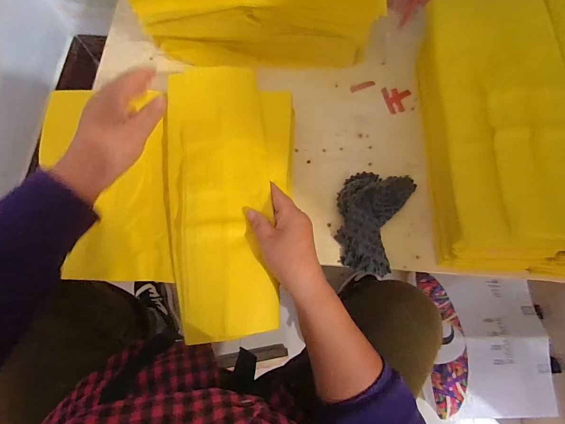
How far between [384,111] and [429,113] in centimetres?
7.1

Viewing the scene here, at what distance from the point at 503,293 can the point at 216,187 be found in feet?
2.298

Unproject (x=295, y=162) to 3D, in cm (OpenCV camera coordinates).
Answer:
(2.0, -7.9, 47.2)

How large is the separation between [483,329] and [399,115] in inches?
20.82

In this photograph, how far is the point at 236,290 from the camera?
32.8 centimetres

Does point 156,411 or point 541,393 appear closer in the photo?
point 156,411

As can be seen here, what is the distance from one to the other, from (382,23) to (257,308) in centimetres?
52.5

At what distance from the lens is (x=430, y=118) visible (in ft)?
1.563

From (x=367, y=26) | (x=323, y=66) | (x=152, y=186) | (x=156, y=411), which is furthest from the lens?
(x=323, y=66)

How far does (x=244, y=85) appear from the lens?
1.373ft

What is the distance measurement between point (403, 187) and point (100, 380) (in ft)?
1.586

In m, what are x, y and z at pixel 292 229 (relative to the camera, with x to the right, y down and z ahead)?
(0.011, 0.018, 0.316)

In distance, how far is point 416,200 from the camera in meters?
0.449

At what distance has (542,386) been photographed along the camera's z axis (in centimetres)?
63.9

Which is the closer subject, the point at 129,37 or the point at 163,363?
the point at 163,363

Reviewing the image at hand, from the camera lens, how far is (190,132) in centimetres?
38.8

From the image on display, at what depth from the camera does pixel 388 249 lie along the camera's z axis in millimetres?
435

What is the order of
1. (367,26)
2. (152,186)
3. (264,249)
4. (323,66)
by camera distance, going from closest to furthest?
(264,249) < (152,186) < (367,26) < (323,66)

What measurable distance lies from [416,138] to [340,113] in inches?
5.06

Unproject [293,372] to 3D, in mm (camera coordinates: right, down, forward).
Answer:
(16, 231, 421)

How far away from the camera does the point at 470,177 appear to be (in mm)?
329

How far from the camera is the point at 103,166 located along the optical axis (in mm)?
269

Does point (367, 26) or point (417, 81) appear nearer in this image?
point (367, 26)
